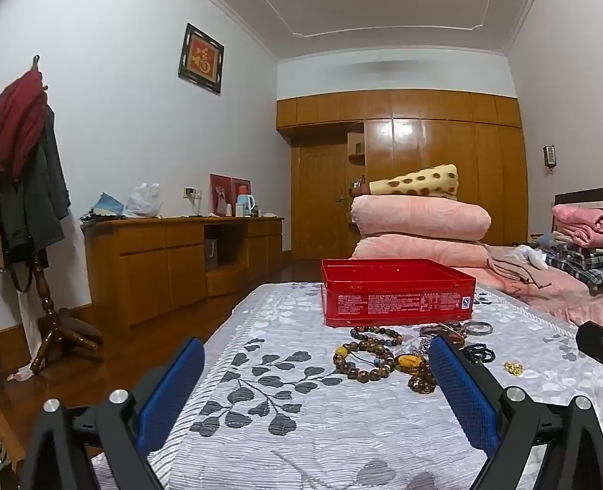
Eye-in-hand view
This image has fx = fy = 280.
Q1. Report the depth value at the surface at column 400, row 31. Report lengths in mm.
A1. 2821 mm

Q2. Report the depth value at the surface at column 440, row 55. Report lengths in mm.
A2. 3014 mm

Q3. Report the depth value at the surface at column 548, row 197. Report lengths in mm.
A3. 2204 mm

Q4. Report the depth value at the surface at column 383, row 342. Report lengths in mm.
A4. 321 mm

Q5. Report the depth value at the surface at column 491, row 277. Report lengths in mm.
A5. 919 mm

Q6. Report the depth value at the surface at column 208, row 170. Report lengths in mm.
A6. 2670 mm

